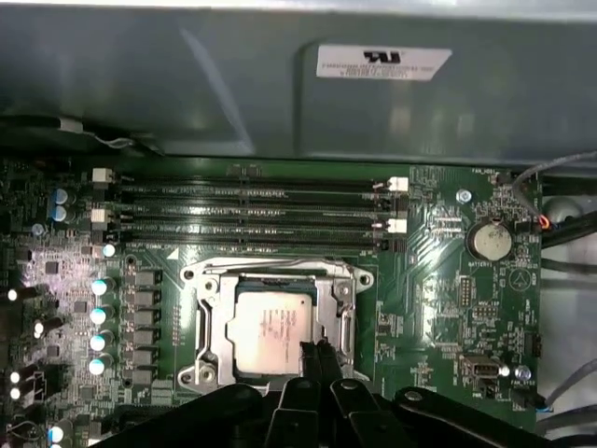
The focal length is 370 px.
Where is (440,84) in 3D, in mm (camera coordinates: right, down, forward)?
(39, -40, 99)

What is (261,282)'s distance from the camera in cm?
19.5

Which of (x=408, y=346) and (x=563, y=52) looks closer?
(x=563, y=52)

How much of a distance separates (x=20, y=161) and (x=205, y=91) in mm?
150

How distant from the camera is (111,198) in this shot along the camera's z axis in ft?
0.605

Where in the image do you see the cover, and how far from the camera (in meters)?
(219, 321), 0.192 meters

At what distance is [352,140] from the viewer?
0.165m

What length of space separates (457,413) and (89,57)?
0.135m

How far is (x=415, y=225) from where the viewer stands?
7.81 inches

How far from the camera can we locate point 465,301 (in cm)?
19.8

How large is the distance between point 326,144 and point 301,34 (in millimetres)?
96

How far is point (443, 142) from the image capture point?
0.525 feet

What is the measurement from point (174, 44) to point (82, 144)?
0.419ft

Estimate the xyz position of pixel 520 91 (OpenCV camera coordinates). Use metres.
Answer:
(0.062, -0.039, 0.102)

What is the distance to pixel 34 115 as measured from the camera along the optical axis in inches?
5.69

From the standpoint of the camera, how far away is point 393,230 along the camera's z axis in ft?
0.596

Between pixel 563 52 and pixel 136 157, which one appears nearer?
pixel 563 52
